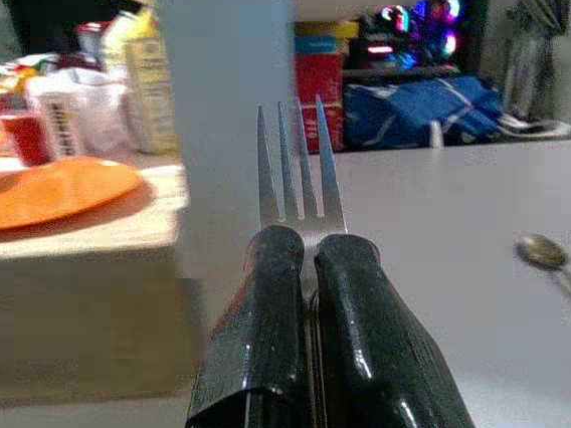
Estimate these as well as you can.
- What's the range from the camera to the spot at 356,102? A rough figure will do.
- 0.91 m.
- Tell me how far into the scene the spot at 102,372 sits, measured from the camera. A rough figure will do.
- 0.39 m.
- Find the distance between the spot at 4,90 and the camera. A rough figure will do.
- 0.68 m.
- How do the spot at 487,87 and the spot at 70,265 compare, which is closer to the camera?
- The spot at 70,265.
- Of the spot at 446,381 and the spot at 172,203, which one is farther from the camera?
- The spot at 172,203.
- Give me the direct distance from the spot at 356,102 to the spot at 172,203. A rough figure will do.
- 0.61 m.
